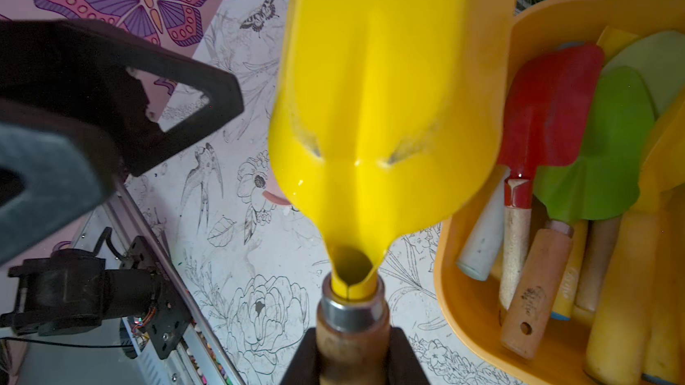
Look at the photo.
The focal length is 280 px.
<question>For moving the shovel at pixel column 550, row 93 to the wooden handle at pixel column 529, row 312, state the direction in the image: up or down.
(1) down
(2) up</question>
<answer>1</answer>
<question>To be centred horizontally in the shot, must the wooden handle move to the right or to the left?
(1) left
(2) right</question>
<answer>1</answer>
